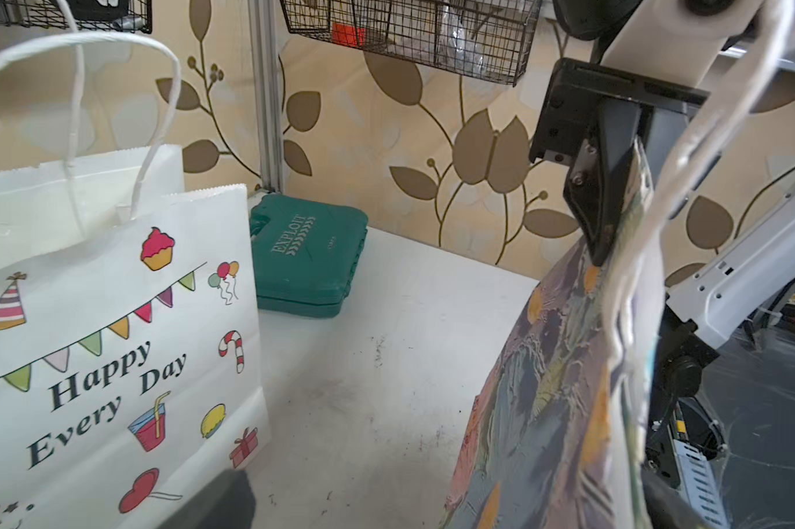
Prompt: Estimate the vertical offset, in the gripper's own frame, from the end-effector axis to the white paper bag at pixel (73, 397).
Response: The gripper should go 2.6in down.

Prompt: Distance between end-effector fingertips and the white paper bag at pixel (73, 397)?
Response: Distance is 9.1in.

